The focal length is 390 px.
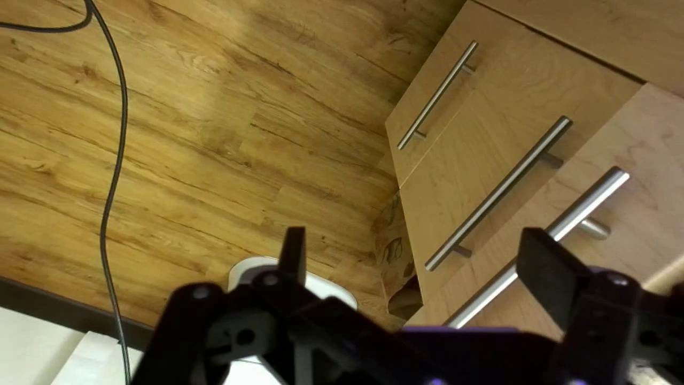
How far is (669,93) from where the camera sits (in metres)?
0.258

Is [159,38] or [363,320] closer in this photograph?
[363,320]

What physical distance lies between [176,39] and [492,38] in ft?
2.331

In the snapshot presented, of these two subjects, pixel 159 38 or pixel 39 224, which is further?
pixel 39 224

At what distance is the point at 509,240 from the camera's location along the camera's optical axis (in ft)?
1.098

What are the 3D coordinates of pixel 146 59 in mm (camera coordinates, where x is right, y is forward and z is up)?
(-473, 949, 325)

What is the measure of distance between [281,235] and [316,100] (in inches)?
17.84

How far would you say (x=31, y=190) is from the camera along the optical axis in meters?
1.156

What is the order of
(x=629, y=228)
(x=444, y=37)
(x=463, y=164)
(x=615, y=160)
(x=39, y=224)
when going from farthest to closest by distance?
(x=39, y=224) > (x=444, y=37) > (x=463, y=164) > (x=615, y=160) > (x=629, y=228)

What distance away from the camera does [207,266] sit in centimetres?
130.2

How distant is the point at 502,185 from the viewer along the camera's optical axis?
0.378 meters

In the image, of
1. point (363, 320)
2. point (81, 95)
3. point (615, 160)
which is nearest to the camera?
point (363, 320)

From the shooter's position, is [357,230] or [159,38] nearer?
[159,38]

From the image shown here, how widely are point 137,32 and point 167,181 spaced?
402 mm

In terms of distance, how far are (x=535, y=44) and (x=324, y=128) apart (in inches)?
24.58

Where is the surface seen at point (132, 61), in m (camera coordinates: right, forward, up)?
(-0.507, 0.953, 0.322)

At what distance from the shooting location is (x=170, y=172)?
1115 mm

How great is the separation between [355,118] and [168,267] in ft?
2.652

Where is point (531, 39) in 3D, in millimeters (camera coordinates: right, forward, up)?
(240, 498, 197)

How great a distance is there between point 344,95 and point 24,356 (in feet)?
4.189

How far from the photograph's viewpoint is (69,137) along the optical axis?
1.062 meters

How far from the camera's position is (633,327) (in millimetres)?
89

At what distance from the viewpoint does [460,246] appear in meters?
0.422
